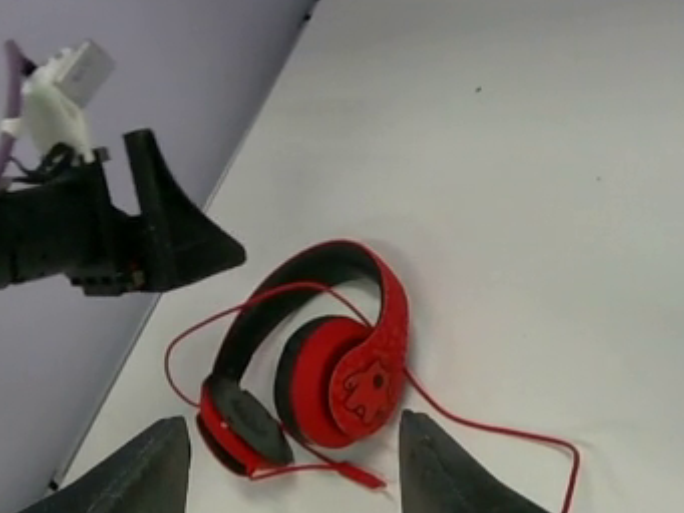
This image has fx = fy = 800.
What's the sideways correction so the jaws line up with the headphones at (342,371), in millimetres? It's 19mm to the right.
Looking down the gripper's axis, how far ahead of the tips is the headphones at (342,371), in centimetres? The headphones at (342,371): 21.4cm.
